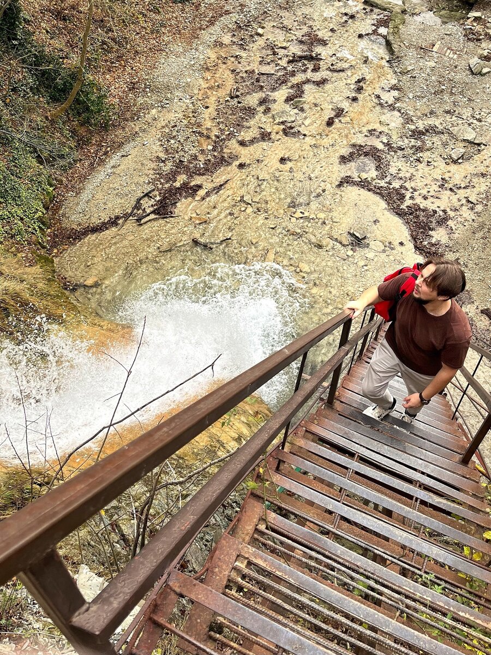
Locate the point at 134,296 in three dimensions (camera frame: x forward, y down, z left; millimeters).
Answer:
(8398, -637, 2293)

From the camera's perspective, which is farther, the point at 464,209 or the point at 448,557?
the point at 464,209

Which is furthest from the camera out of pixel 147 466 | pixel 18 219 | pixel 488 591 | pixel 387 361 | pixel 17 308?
pixel 18 219

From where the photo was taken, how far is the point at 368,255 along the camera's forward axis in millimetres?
9016

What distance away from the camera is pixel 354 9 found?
47.4ft

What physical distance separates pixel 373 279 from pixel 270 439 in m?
7.35

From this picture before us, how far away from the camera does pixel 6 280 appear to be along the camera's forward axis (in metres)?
7.35

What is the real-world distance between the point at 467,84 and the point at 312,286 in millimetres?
8695

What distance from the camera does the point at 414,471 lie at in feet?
10.3

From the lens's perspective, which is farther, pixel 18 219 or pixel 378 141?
pixel 378 141

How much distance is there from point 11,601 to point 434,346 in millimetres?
3396

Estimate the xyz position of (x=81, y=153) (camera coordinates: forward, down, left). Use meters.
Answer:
(10.93, -4.68, 4.42)

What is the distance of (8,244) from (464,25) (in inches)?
619

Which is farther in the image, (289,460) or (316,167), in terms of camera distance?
(316,167)

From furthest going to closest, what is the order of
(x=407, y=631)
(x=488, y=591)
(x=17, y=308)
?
1. (x=17, y=308)
2. (x=488, y=591)
3. (x=407, y=631)

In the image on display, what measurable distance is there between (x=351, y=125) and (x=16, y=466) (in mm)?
11304

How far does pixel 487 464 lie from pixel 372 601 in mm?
4264

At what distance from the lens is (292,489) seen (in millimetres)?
2498

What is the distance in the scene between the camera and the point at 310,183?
10.3 metres

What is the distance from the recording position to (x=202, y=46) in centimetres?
1370

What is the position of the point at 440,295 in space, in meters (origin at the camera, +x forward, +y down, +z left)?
(2.68, -0.21, -1.29)

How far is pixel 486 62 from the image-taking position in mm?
12297

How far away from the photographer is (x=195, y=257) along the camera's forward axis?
29.8 ft
